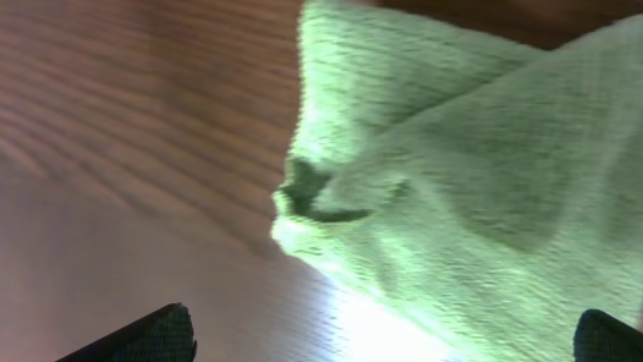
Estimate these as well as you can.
(1) How far is the green cloth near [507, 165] displaced sideways from the gripper fingers?
Solution: right: 0.035 m
(2) In the approach direction, what's the distance between the fingertips and the green cloth?
Solution: 0.030 m
